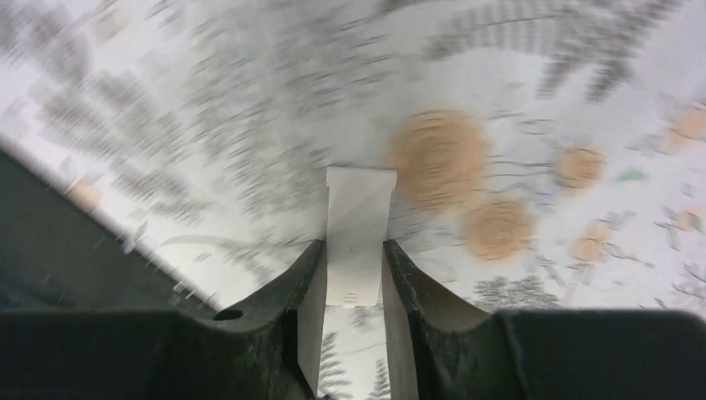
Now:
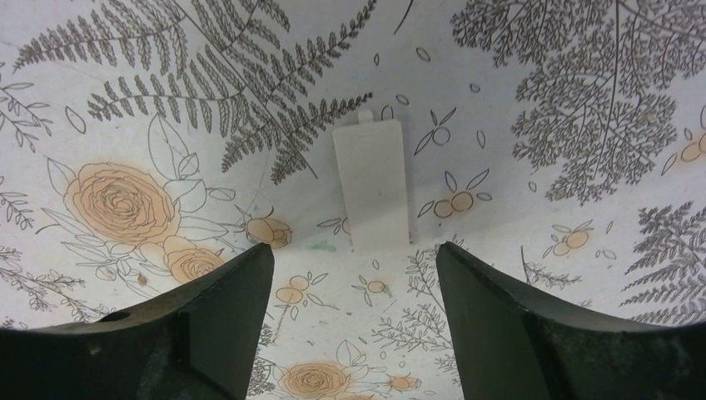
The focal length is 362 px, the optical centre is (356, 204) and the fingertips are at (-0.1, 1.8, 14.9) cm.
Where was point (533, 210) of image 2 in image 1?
out of view
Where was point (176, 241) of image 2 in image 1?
[476, 196]
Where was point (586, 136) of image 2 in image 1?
out of view
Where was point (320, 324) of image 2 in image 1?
[613, 288]
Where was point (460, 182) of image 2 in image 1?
out of view
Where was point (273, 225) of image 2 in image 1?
[586, 158]
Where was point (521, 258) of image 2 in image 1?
out of view
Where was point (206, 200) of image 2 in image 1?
[519, 139]
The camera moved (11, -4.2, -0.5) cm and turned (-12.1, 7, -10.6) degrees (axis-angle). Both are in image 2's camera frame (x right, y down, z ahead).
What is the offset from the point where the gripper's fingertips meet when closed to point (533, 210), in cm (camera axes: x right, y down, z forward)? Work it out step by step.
In image 1: out of view, so can't triangulate
Depth by eye ≈ 15.1 cm
Right of the camera = (x − centre x) × depth ÷ focal length = (533 − 356) × 15.1 ÷ 362 = 7.4 cm
Down from the camera = (y − centre y) × depth ÷ focal length = (210 − 204) × 15.1 ÷ 362 = 0.3 cm
From the fingertips = (right, down, depth) − fingertips = (7.4, 0.3, 15.1) − (-0.1, 1.8, 14.9) = (7.5, -1.5, 0.2) cm
If I closed now, would that point be between the fingertips? no
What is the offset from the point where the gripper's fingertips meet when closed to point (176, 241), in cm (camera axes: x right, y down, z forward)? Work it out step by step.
In image 1: (476, 196)
Lens distortion: small
With the camera's turn undone = (476, 196) rotated by (12.1, -7, 10.6) degrees = (437, 138)
Parallax in x = 437 − 176 = 261 px
Pixels from centre = 437 − 356 = 81 px
Depth = (focal length × move right − pixels from centre × move ahead) ÷ parallax = (362 × 11 − 81 × (-0.5)) ÷ 261 = (3982 − (-40.5)) ÷ 261 = 4022.5 ÷ 261 = 15.4 cm
Right of the camera = (x − centre x) × depth ÷ focal length = (176 − 356) × 15.4 ÷ 362 = -7.7 cm
Down from the camera = (y − centre y) × depth ÷ focal length = (241 − 204) × 15.4 ÷ 362 = 1.6 cm
From the fingertips = (right, down, depth) − fingertips = (-7.7, 1.6, 15.4) − (-0.1, 1.8, 14.9) = (-7.6, -0.2, 0.5) cm
If I closed now, would that point be between the fingertips? no
